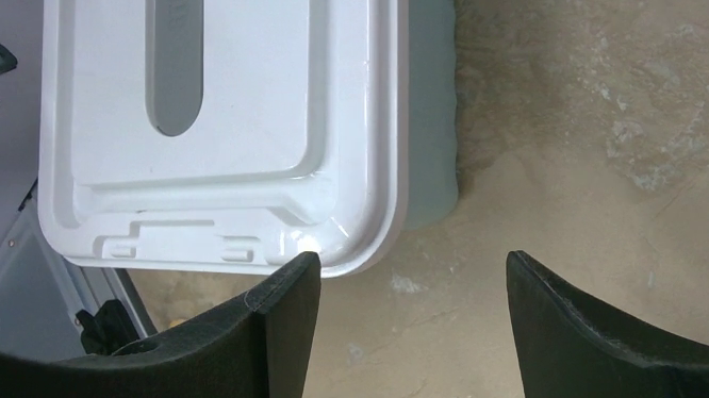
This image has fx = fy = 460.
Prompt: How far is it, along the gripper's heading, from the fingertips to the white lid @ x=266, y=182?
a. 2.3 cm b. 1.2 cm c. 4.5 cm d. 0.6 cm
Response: c.

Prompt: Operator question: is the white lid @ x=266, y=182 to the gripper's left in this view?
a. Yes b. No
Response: a.

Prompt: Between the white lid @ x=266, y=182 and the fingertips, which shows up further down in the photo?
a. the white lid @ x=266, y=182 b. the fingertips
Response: b.

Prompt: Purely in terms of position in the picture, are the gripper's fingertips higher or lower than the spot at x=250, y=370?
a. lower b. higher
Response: b.

